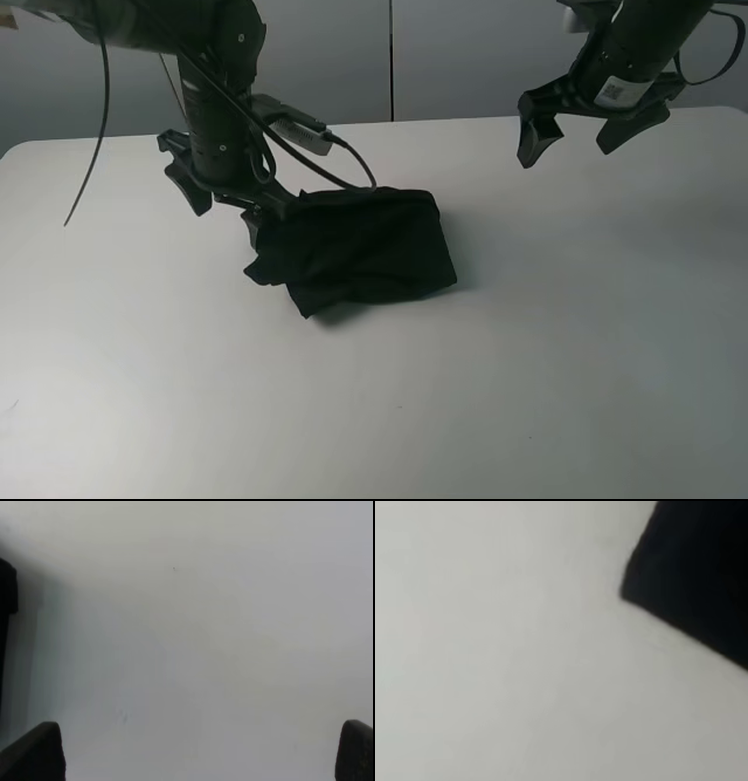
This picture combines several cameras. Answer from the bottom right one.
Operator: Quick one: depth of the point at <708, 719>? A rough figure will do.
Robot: roughly 187 millimetres
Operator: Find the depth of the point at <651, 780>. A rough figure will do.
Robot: roughly 200 millimetres
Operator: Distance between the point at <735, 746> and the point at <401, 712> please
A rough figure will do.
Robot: roughly 92 millimetres
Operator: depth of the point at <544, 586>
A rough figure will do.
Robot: roughly 180 millimetres
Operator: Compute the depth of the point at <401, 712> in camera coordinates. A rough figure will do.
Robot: roughly 214 millimetres
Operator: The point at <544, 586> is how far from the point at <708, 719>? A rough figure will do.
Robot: roughly 53 millimetres
